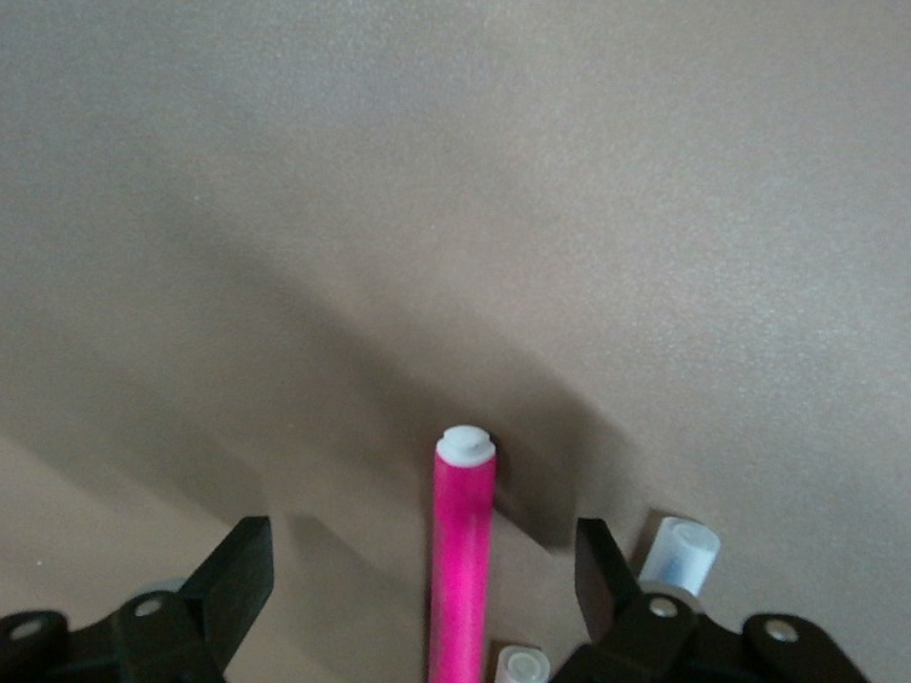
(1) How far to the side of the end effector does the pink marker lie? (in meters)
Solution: right 0.011
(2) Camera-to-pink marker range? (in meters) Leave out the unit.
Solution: 0.148
